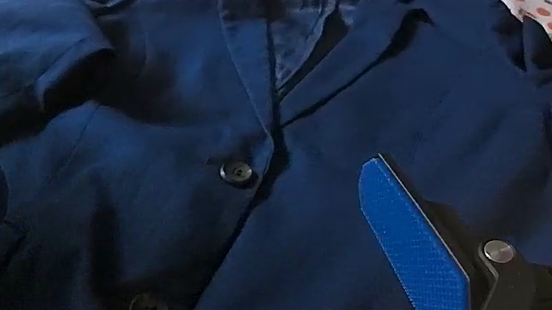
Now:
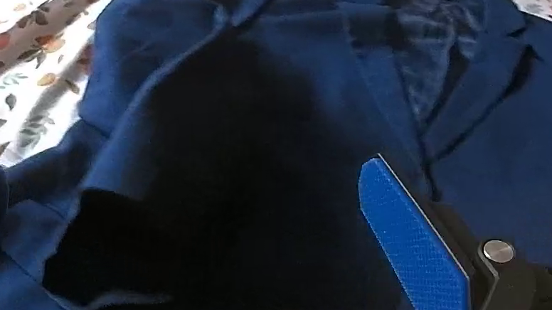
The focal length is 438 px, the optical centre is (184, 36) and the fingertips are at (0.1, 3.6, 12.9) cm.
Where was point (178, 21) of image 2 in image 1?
[53, 5]
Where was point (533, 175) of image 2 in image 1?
[403, 135]
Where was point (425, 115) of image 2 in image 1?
[286, 80]
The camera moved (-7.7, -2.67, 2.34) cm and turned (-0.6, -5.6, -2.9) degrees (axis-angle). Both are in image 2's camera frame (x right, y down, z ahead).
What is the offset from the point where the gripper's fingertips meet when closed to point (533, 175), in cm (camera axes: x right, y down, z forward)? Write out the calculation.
In image 1: (403, 135)
Lens distortion: too large to triangulate
Estimated depth ~ 22.4 cm
Right of the camera ~ 24.5 cm
Down from the camera ~ 9.8 cm
Offset = (right, down, depth) - fingertips = (24.5, 9.8, 22.4) - (0.1, 3.6, 12.9) = (24.4, 6.2, 9.5) cm
Would closing now pinch that exact spot? no
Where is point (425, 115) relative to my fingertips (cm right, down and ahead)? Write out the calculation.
In image 1: (286, 80)
Lens distortion: too large to triangulate
Estimated depth ~ 30.2 cm
Right of the camera ~ 18.8 cm
Down from the camera ~ 6.2 cm
Offset = (right, down, depth) - fingertips = (18.8, 6.2, 30.2) - (0.1, 3.6, 12.9) = (18.7, 2.6, 17.3) cm
Would closing now pinch that exact spot? no
